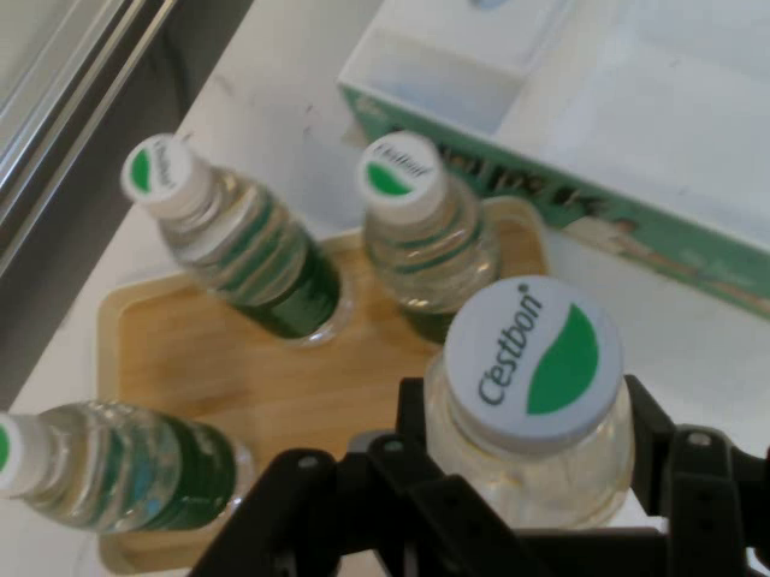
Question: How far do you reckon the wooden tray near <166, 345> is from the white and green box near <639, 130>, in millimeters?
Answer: Roughly 336 mm.

